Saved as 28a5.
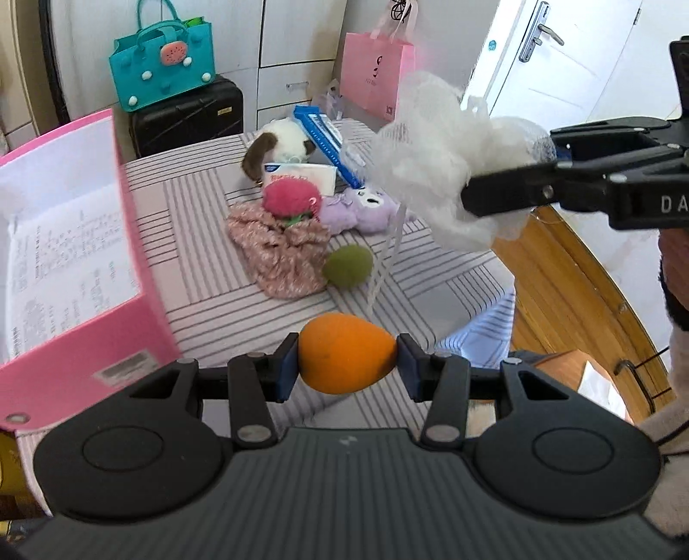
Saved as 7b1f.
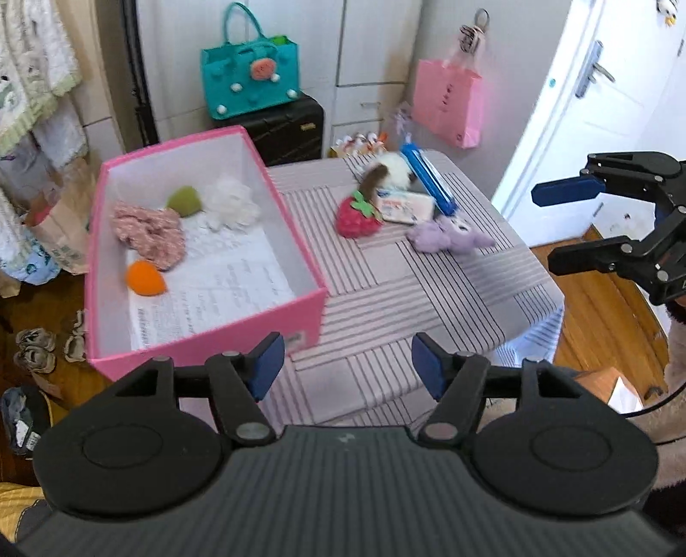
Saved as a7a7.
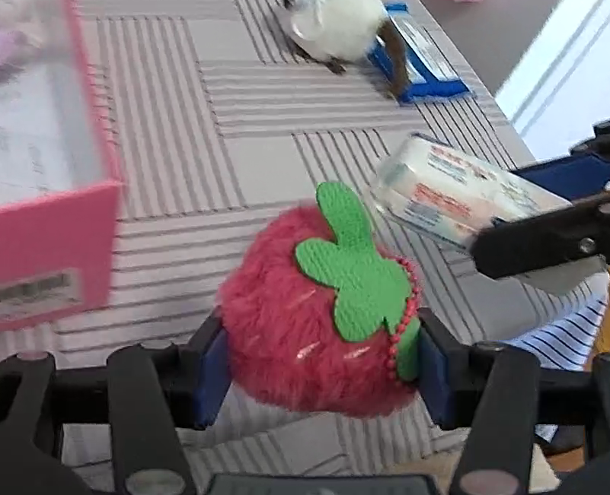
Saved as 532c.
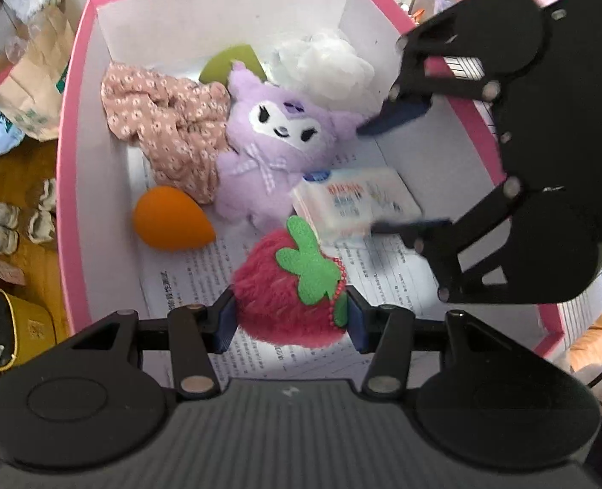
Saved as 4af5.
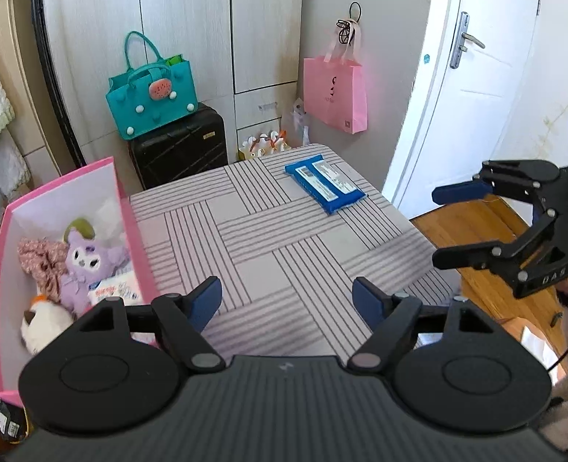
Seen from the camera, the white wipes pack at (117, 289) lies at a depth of 27.5 centimetres.
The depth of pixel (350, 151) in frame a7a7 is 41.2 centimetres.
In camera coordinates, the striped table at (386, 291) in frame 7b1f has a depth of 38.6 centimetres.
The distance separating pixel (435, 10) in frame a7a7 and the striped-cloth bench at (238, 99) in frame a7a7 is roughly 86.6 centimetres.
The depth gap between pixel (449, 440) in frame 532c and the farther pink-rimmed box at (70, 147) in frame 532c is 6.5 centimetres.
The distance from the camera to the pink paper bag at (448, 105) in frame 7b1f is 98.0 centimetres.
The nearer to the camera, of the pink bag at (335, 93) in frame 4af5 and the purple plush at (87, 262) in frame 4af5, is the purple plush.
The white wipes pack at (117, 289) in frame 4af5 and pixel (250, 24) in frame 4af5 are 109.0 centimetres apart.
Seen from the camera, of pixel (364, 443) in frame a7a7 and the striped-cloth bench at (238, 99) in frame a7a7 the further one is the striped-cloth bench at (238, 99) in frame a7a7.
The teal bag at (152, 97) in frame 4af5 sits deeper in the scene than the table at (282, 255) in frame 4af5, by 34.8 centimetres.
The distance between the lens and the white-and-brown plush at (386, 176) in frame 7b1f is 43.6 centimetres.
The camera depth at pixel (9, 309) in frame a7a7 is 24.2 centimetres.
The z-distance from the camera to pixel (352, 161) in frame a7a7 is 40.6 centimetres.
